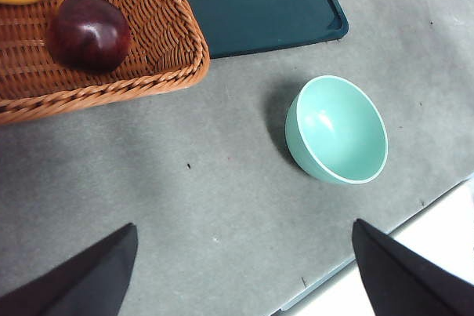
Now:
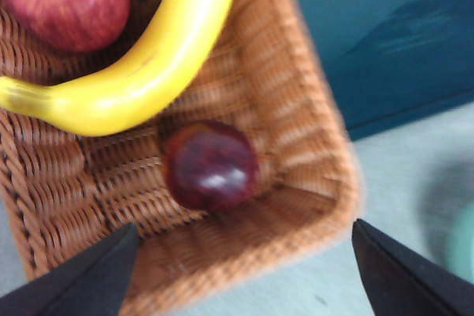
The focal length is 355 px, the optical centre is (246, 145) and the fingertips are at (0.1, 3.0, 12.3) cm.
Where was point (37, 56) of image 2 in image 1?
out of view
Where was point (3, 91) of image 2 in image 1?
out of view
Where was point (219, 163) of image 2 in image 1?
[96, 17]
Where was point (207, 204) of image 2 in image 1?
[84, 52]
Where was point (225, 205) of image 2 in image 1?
[100, 51]
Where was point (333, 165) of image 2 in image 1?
[191, 39]
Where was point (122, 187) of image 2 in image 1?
[9, 58]
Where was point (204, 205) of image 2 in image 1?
[82, 58]
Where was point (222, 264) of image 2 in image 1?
[98, 87]
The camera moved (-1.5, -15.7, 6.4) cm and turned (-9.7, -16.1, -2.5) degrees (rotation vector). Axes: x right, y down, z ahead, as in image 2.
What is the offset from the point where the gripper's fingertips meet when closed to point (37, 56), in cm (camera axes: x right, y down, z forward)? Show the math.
Match in image 1: out of view, so can't triangulate
Depth ≈ 23.1 cm
Right of the camera = (x - centre x) · depth / focal length = (37 - 246) · 23.1 / 355 = -13.6 cm
Down from the camera = (y - centre y) · depth / focal length = (56 - 145) · 23.1 / 355 = -5.8 cm
Offset = (right, down, depth) - fingertips = (-13.6, -5.8, 23.1) - (0.1, 3.0, 12.3) = (-13.7, -8.8, 10.8) cm
Is that point where the fingertips would close? no
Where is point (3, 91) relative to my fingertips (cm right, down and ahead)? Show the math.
Match in image 1: out of view, so can't triangulate
Depth ≈ 17.5 cm
Right of the camera = (x - centre x) · depth / focal length = (3 - 246) · 17.5 / 355 = -12.0 cm
Down from the camera = (y - centre y) · depth / focal length = (91 - 145) · 17.5 / 355 = -2.7 cm
Offset = (right, down, depth) - fingertips = (-12.0, -2.7, 17.5) - (0.1, 3.0, 12.3) = (-12.1, -5.7, 5.2) cm
Is that point where the fingertips would close? no
